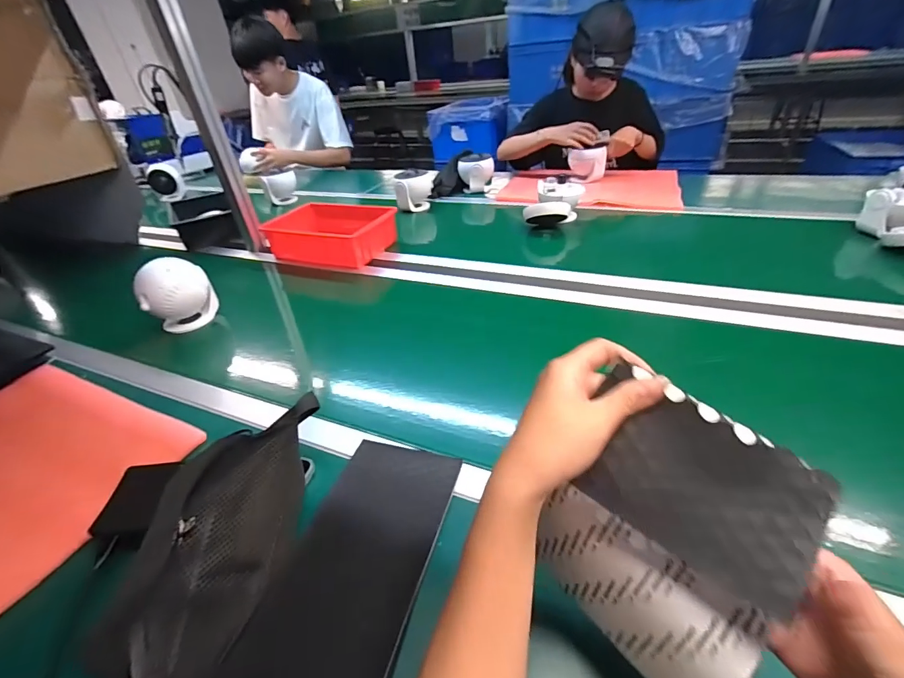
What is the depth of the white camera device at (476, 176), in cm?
136.9
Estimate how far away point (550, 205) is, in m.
1.02
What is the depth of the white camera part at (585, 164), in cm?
129.6
